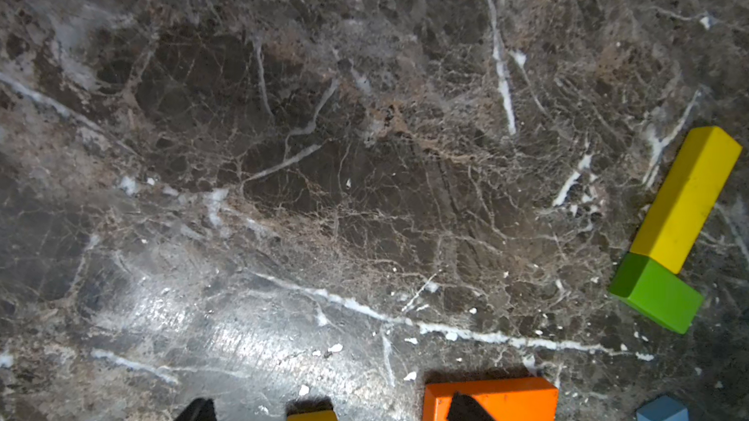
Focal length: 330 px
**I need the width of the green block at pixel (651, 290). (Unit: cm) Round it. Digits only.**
3

